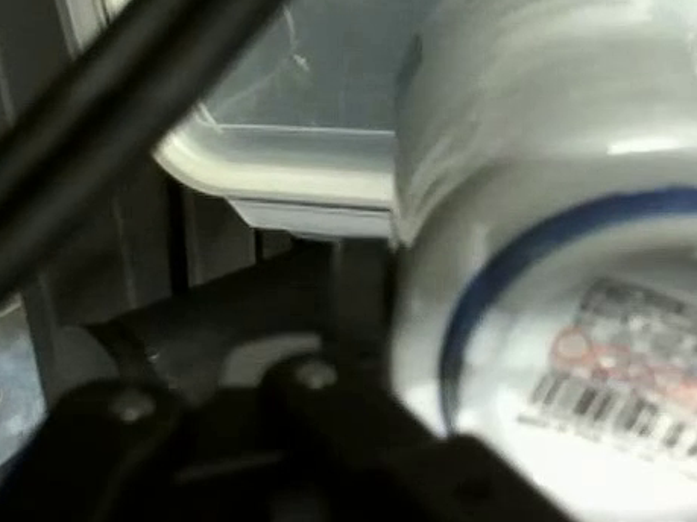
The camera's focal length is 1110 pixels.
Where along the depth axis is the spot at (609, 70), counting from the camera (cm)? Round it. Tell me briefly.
I'd estimate 15 cm.

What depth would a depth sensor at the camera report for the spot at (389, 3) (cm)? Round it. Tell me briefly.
32 cm from the camera.

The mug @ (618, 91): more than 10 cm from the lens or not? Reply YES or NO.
YES

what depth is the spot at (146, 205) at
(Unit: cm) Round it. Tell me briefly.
Looks like 52 cm.

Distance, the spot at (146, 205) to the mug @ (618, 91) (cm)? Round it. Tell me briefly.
My estimate is 40 cm.

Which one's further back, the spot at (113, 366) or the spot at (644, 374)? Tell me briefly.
It would be the spot at (113, 366).

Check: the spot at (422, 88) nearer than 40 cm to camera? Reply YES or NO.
YES

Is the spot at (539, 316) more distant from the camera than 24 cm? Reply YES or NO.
NO

